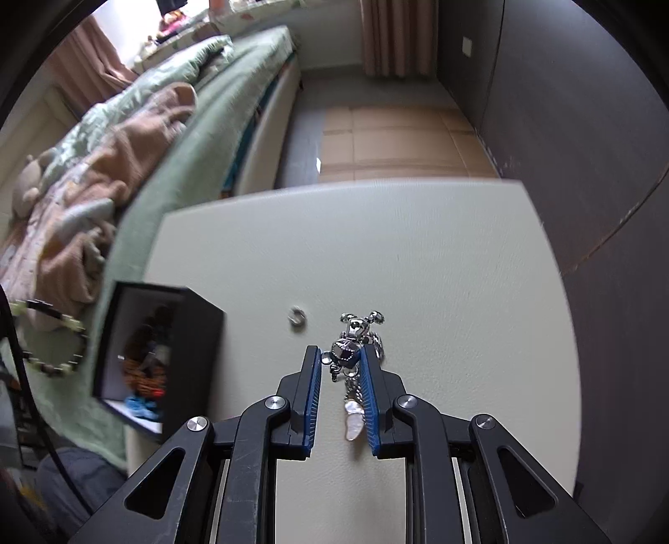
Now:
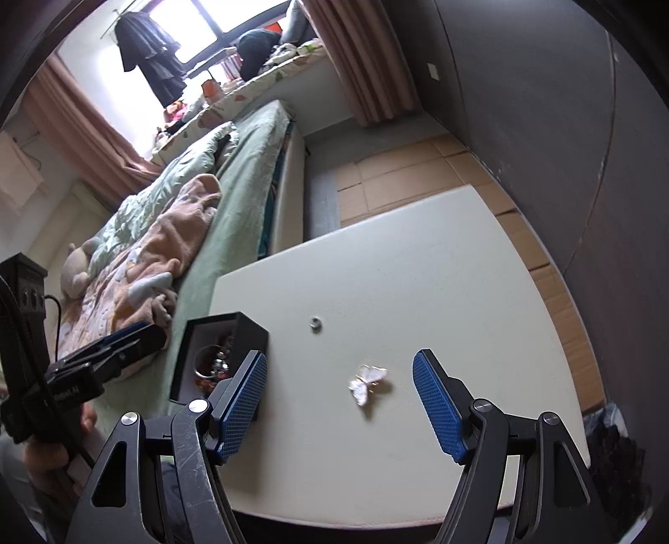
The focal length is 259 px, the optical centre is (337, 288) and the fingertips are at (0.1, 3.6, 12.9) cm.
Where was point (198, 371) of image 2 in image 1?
[125, 356]
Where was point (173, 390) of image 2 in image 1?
[96, 374]
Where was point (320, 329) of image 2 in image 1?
[302, 327]
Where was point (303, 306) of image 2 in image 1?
[282, 285]
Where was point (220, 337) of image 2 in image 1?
[158, 309]
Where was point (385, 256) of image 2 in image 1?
[405, 238]
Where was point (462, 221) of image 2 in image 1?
[504, 222]
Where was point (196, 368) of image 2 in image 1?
[123, 350]
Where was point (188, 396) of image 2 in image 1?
[116, 390]
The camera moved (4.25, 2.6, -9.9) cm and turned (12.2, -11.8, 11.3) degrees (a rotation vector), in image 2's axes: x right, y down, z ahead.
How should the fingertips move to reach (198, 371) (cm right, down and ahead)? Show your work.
Match in image 1: (125, 356)
Lens distortion: too large to triangulate
Depth ~ 29.0 cm
Right of the camera ~ -18.2 cm
Down from the camera ~ 10.9 cm
Offset = (right, down, depth) - fingertips = (-18.2, 10.9, 29.0) - (0.1, 3.6, 12.9) = (-18.3, 7.3, 16.1) cm
Between the fingers? no
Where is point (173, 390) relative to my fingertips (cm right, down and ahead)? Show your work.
Match in image 1: (96, 374)
Lens distortion: too large to triangulate
Depth ~ 25.4 cm
Right of the camera ~ -20.3 cm
Down from the camera ~ 12.6 cm
Offset = (right, down, depth) - fingertips = (-20.3, 12.6, 25.4) - (0.1, 3.6, 12.9) = (-20.4, 9.0, 12.5) cm
Between the fingers? no
